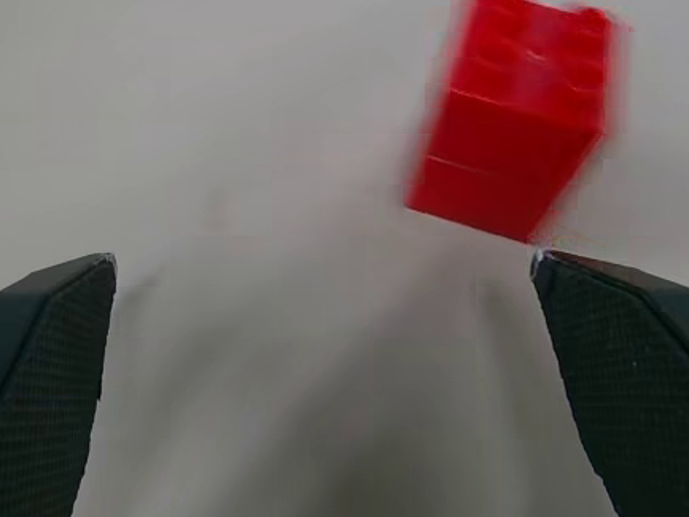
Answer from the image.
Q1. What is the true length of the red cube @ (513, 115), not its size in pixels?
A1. 4.6 cm

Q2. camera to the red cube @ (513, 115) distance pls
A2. 10.9 cm

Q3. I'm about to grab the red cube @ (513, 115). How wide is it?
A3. 2.7 cm

